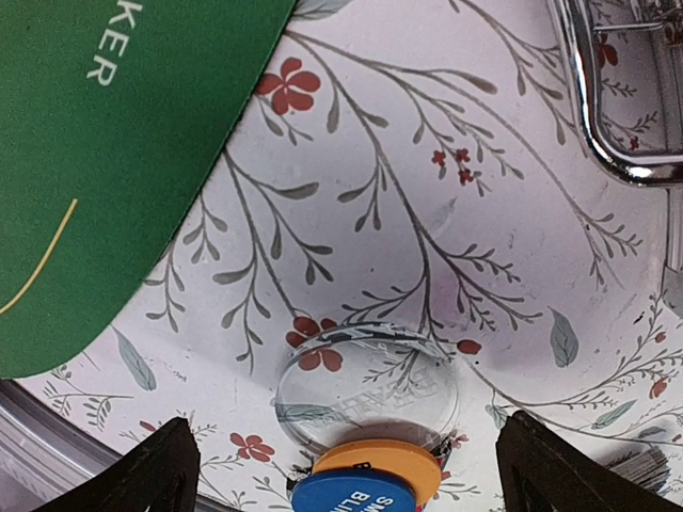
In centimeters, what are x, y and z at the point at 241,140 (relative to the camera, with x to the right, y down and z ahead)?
(-2.7, -3.0, 9.0)

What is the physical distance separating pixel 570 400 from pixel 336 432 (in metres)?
0.091

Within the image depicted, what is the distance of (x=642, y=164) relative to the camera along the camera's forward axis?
0.070 m

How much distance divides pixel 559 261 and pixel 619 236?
0.94 inches

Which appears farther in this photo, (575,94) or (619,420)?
(619,420)

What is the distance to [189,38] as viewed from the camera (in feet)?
0.258

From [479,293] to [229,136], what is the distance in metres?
0.083

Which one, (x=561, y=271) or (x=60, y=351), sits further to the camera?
(x=60, y=351)

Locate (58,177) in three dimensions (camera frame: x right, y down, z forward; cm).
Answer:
(-9.5, -2.5, 9.3)

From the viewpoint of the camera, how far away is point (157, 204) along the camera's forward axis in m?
0.095

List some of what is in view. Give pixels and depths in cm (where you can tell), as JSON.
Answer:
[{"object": "clear disc", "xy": [368, 389]}, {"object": "orange disc", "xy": [379, 467], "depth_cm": 11.1}, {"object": "blue disc", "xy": [358, 497], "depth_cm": 11.3}]

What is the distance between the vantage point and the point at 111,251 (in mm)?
101

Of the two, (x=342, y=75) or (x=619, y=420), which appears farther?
(x=619, y=420)

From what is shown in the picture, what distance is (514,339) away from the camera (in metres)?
0.106

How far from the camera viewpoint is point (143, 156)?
0.090 m

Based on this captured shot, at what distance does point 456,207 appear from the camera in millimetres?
93

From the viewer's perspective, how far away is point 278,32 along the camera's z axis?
3.08 inches

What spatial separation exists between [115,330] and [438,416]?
0.121 metres
